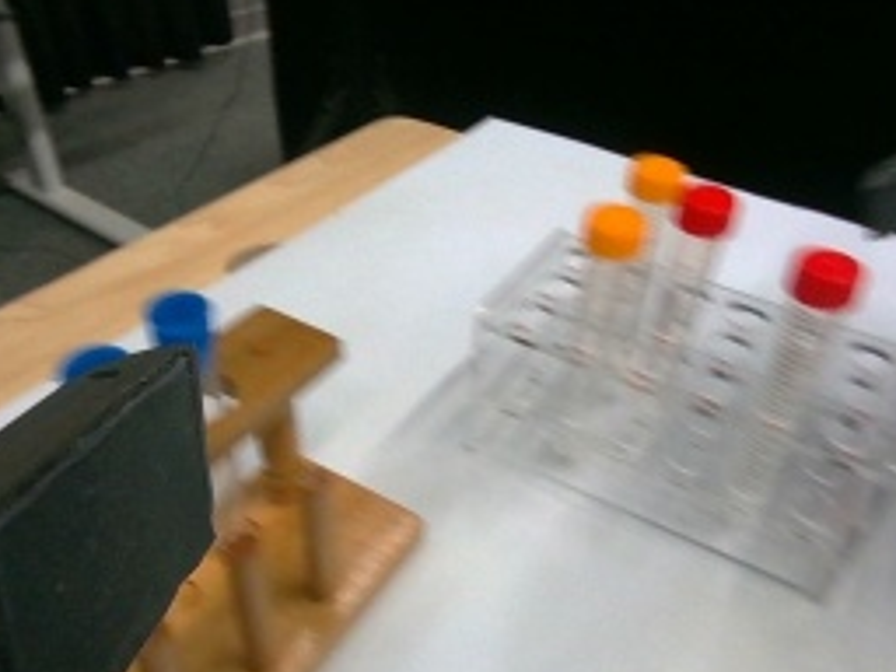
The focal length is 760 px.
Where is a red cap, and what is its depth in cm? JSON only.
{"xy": [827, 271], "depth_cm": 22.4}
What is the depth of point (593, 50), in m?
1.165
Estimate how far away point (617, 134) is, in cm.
120.3
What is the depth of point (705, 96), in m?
1.076
